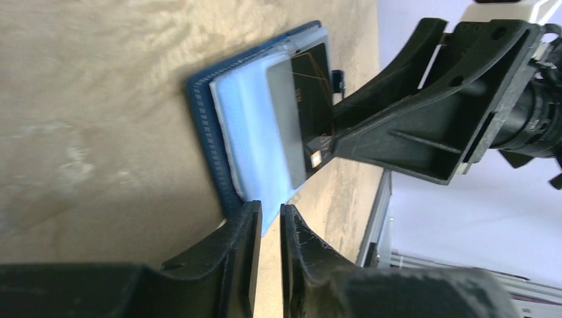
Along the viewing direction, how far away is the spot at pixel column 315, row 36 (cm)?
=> Approx. 19.7 centimetres
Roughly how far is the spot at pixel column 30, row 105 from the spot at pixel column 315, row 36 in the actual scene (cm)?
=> Approx. 16.8 centimetres
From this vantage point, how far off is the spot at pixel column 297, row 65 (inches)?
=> Approx. 7.0 inches
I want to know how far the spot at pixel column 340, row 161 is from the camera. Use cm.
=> Approx. 32.5 centimetres
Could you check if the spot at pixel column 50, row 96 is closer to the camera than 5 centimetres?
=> No
